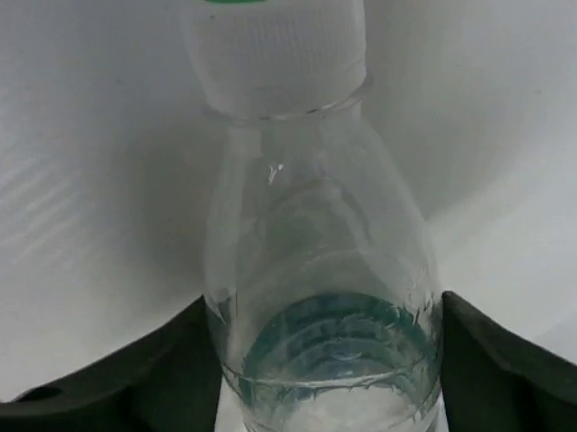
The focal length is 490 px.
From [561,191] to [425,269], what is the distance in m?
0.066

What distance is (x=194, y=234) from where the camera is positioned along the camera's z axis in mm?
144

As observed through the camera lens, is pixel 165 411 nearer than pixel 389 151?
Yes

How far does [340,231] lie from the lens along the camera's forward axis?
13.8 centimetres

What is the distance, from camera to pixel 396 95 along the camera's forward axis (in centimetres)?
14.0

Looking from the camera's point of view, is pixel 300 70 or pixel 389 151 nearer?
pixel 300 70

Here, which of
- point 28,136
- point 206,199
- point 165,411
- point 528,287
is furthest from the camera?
point 528,287

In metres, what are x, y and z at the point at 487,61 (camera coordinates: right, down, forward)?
(0.060, -0.047, 0.144)

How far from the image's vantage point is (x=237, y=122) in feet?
0.419

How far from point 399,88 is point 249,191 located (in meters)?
0.052

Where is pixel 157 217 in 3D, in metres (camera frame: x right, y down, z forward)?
(-0.035, 0.001, 0.137)

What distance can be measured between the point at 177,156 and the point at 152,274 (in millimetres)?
38

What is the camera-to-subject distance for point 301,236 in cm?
13.6

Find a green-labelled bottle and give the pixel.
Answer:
(312,302)

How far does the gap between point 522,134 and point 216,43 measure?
0.360 feet

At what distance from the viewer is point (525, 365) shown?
0.276 feet

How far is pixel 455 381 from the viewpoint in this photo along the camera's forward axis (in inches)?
4.55

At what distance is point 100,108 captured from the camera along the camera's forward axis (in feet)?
0.387
